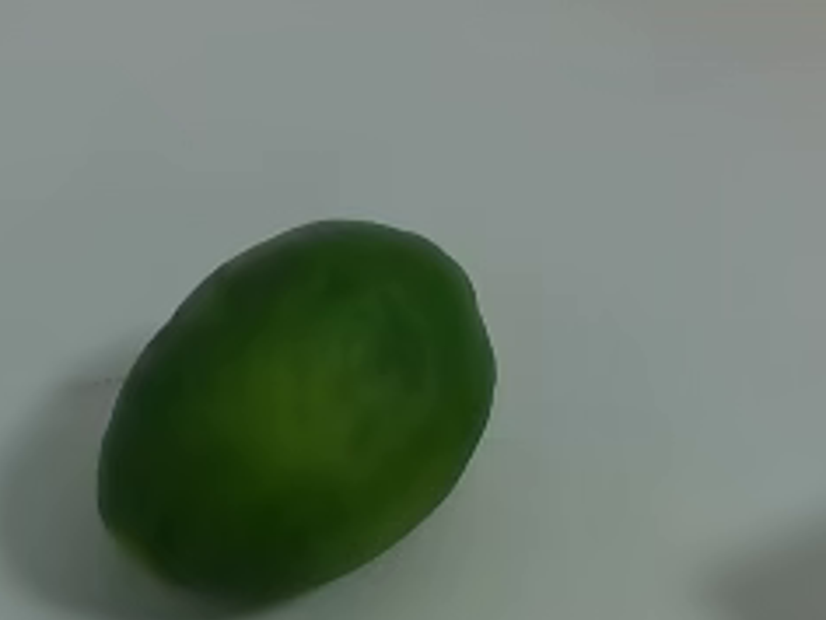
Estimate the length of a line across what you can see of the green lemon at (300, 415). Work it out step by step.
Physical size ≈ 6.8 cm
Edges: (162, 579), (440, 250)
Apparent size = √((440 - 162)² + (579 - 250)²) = 431 px
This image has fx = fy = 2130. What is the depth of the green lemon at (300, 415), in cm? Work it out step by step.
Depth = focal length · physical size / apparent size = 2130 · 6.8 / 431 = 33.6 cm
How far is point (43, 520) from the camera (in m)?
0.368
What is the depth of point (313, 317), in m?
0.323
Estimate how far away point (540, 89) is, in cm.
42.2
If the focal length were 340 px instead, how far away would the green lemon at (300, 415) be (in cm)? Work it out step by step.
Depth = focal length · physical size / apparent size = 340 · 6.8 / 431 = 5.4 cm
